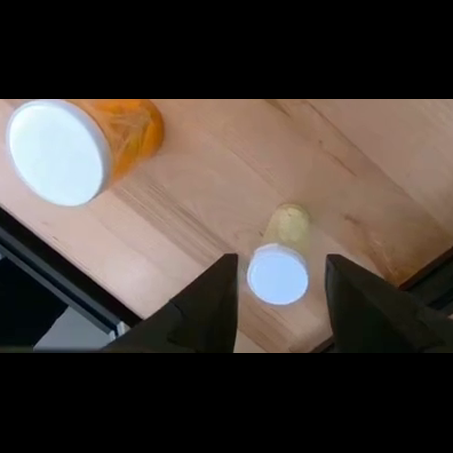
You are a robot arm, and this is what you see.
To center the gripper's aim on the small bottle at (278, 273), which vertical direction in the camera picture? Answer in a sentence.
To be aimed dead at the small bottle at (278, 273), I should move in my camera view down.
